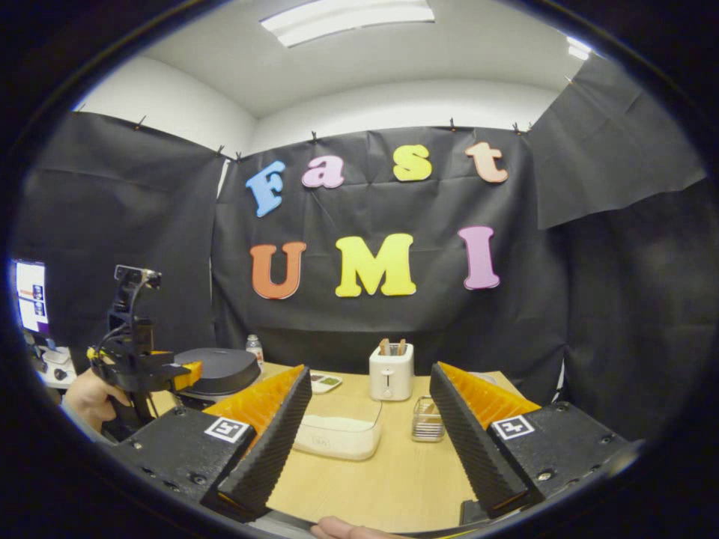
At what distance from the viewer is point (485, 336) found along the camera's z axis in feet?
3.071

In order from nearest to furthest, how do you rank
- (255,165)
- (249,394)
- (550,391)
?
(249,394), (550,391), (255,165)

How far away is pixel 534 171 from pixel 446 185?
580mm

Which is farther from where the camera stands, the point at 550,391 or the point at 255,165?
the point at 255,165

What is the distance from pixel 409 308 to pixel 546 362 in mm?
778

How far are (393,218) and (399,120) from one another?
0.878 metres

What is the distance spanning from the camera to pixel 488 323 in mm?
940

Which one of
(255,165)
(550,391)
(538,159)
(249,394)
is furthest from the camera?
(255,165)

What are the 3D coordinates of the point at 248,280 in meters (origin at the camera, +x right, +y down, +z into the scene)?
(-0.593, 0.063, 1.189)

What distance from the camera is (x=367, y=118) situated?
1.372 metres

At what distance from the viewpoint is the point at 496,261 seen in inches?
38.23

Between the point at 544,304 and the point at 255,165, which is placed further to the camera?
the point at 255,165

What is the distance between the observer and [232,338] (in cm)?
115.9

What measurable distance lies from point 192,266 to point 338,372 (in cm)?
99.2

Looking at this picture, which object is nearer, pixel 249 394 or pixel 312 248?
pixel 249 394

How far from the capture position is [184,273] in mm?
1033

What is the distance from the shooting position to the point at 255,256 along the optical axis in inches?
47.30

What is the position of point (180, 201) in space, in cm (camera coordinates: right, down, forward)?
(-100.3, -43.3, 101.6)

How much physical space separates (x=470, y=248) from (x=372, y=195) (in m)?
0.560

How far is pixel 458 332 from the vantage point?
972mm

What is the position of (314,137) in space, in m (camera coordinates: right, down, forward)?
(-0.288, -0.950, 1.298)

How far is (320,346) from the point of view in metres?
1.079

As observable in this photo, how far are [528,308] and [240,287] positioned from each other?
1440 millimetres
